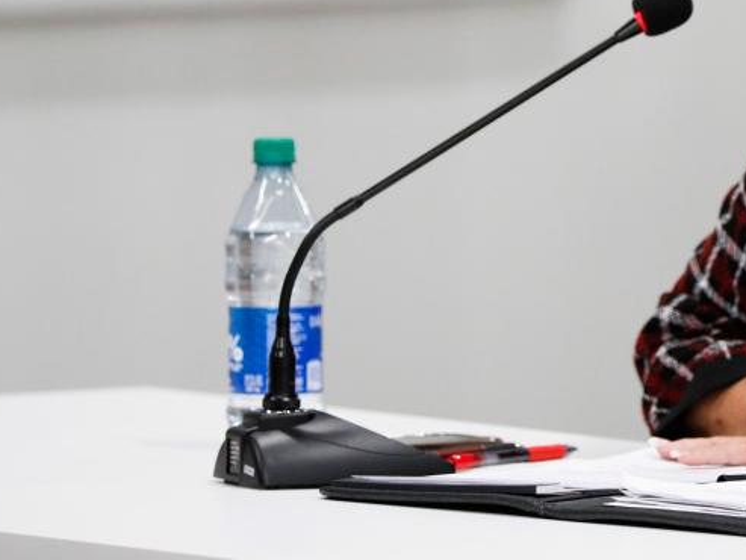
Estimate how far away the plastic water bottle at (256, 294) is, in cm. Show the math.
Edge pixels: (260, 137), (260, 408)
Physical span ≈ 17.5 cm
Span in the image = 408 − 137 = 271 px
Focal length ≈ 8710 px
Distance from the camera = focal length × physical span / span in the image = 8710 × 17.5 / 271 = 562.5 cm
